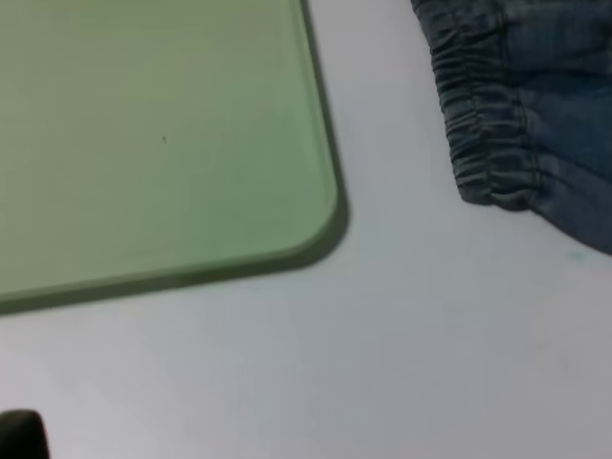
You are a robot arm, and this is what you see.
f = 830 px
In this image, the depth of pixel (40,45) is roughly 48 cm.
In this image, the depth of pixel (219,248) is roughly 41 cm.
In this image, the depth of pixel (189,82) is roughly 47 cm.
